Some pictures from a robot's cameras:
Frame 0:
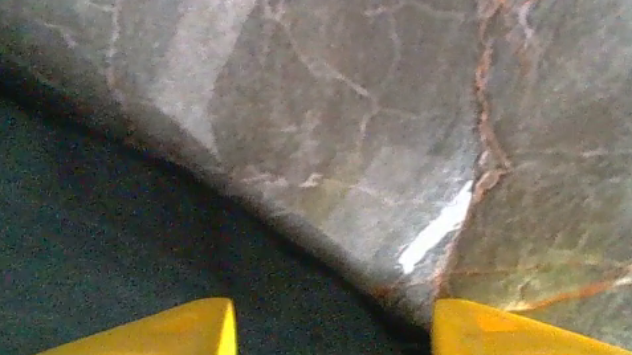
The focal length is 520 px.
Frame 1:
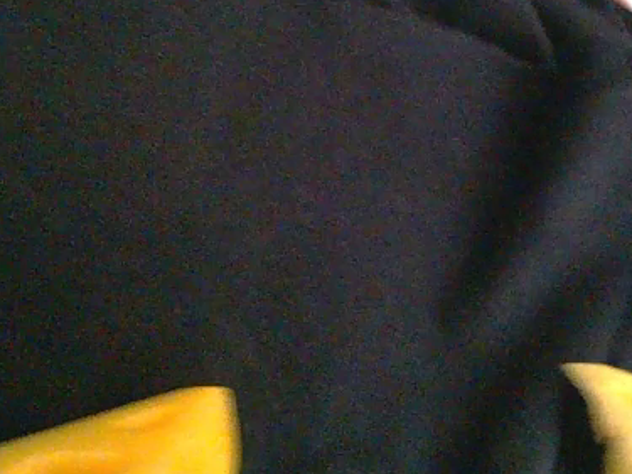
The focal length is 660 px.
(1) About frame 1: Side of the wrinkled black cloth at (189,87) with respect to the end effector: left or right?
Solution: left
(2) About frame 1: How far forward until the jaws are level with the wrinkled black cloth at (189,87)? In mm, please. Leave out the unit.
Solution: 24
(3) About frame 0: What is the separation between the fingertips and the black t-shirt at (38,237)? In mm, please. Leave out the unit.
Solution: 52
